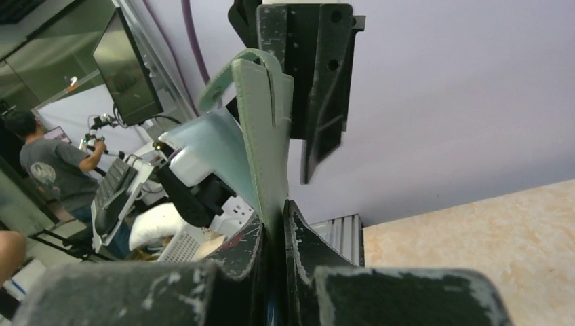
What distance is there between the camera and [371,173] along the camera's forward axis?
759 millimetres

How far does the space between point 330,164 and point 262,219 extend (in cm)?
67.8

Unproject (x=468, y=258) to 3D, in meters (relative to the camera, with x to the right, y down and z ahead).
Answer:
(0.354, 0.182, 0.567)

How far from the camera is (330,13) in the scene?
19.4cm

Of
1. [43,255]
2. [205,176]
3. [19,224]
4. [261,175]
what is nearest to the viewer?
[261,175]

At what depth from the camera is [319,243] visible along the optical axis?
3.55 inches

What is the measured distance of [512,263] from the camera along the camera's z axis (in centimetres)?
52.1

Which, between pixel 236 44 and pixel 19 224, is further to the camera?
pixel 19 224

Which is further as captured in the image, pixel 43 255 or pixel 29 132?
pixel 43 255

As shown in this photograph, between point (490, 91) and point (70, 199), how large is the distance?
2945 mm

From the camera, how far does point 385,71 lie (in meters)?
0.631

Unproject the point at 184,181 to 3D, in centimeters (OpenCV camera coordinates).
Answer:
(-16.8, 2.7, 48.0)

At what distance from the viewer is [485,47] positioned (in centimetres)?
57.1

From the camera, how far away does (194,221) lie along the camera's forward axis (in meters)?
0.520

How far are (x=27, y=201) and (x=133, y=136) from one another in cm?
222.9

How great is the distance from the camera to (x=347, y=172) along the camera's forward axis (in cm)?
77.2

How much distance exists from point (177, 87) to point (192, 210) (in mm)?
368
